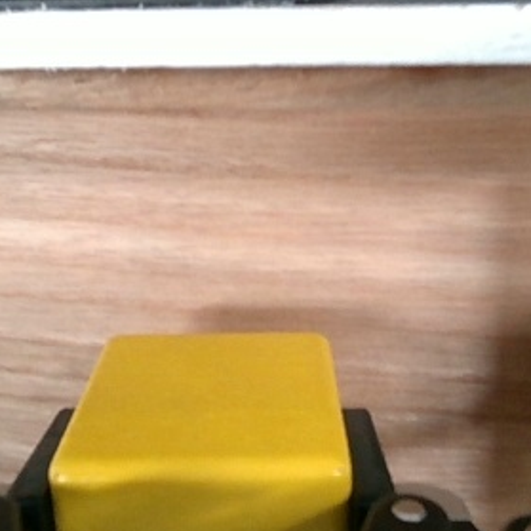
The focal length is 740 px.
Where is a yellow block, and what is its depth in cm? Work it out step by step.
Position in the image: (200, 471)
Opposite edges: (54, 491), (349, 491)
Span in the image = 349 - 54 = 295 px
Actual span ≈ 4.7 cm
Depth = focal length × actual span / span in the image = 740 × 4.7 / 295 = 11.8 cm
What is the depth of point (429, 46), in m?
0.11
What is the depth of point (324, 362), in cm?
14.7
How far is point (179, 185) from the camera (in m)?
0.19
